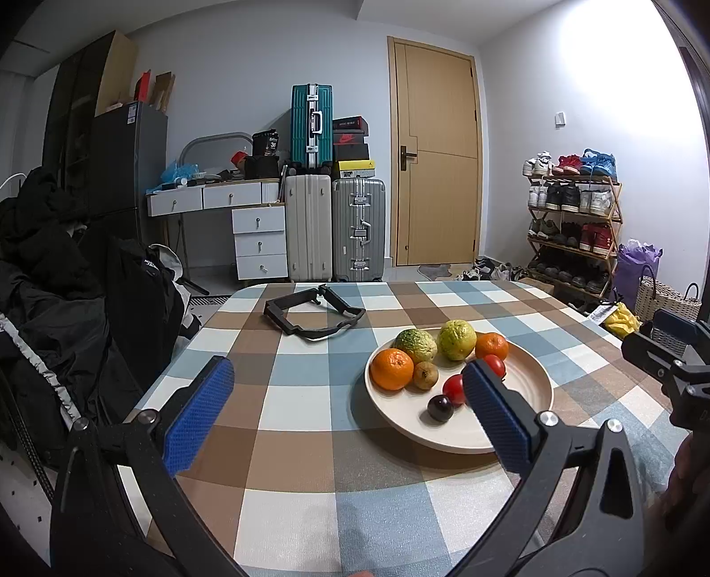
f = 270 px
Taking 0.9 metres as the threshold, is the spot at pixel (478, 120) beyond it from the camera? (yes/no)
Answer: yes
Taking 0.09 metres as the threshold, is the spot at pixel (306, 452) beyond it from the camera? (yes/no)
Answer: yes
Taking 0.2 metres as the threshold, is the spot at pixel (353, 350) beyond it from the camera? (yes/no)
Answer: yes
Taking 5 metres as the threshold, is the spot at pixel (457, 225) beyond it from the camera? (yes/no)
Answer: no
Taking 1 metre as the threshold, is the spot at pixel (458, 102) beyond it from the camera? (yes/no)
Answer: yes
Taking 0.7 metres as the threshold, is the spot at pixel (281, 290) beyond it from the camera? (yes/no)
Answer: no
